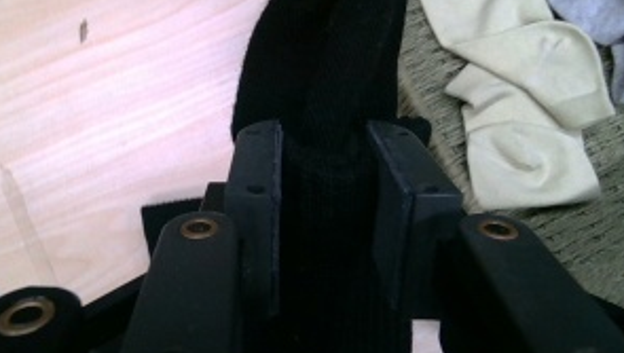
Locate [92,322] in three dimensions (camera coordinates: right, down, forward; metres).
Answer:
(-0.032, 0.021, 0.066)

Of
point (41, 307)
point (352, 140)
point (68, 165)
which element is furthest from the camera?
point (68, 165)

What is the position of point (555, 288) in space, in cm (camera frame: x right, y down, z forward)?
(3.3, 1.5, 6.4)

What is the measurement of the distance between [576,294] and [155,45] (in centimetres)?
29.7

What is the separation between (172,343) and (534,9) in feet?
1.076

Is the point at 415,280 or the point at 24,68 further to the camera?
the point at 24,68

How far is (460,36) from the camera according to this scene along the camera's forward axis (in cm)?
30.6

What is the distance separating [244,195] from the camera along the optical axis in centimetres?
7.9

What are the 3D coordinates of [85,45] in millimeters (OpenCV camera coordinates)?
(-153, -89, 299)

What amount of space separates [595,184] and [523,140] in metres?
0.049

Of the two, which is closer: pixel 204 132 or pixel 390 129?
pixel 390 129

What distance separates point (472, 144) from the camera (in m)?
0.297

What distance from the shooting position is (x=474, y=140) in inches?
11.70

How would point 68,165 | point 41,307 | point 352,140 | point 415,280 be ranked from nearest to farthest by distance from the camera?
point 41,307 < point 415,280 < point 352,140 < point 68,165

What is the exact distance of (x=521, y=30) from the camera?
0.980 ft

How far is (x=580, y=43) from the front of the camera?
29.5 cm

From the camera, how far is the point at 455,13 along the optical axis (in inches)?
12.10

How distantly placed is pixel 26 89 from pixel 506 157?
31.4 centimetres

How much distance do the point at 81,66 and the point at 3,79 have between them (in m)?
0.052

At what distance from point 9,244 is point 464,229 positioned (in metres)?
0.296

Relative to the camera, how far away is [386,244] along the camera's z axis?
0.300ft

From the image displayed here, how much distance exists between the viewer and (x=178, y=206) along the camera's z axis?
0.287m
